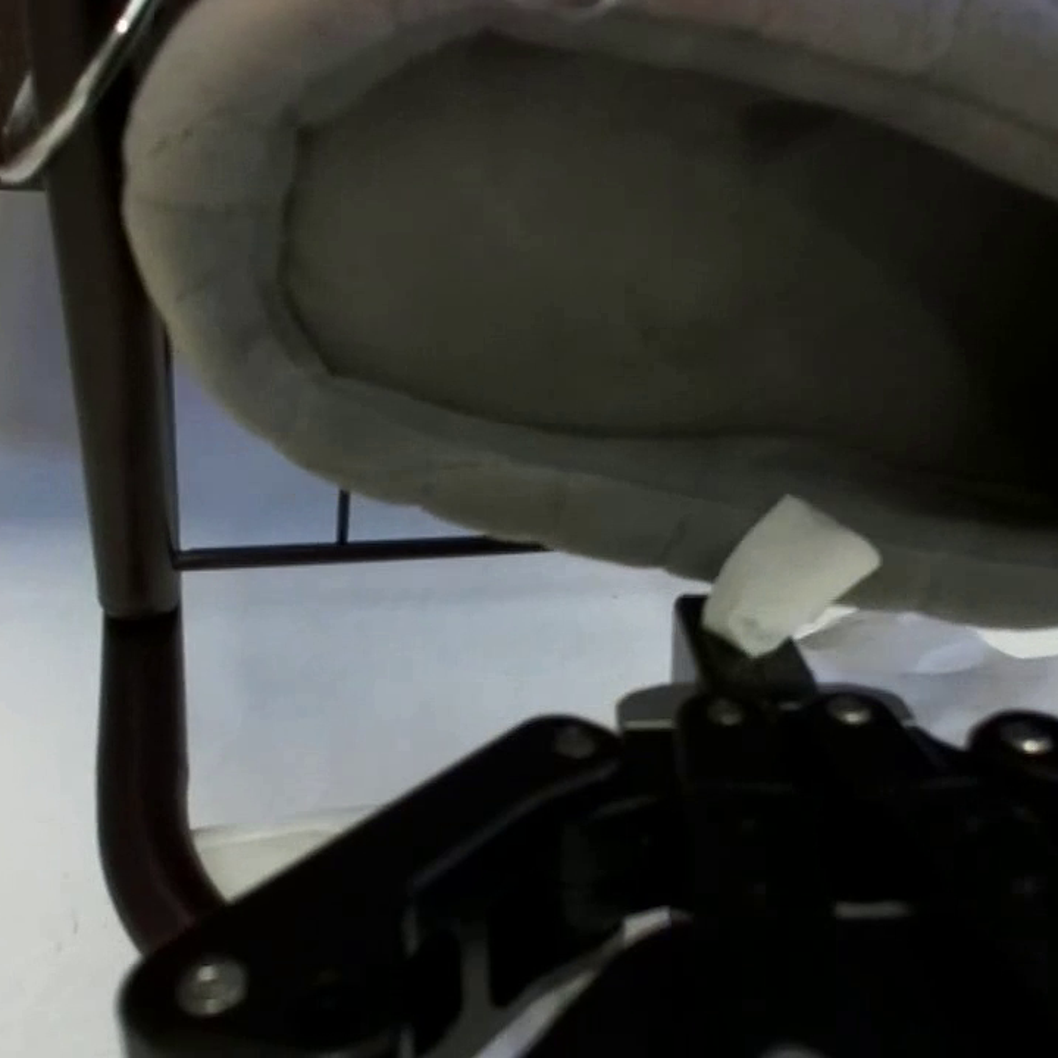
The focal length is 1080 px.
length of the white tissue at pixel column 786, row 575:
24 millimetres.
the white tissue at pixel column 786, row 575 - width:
16 millimetres.
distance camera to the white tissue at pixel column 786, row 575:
153 millimetres.
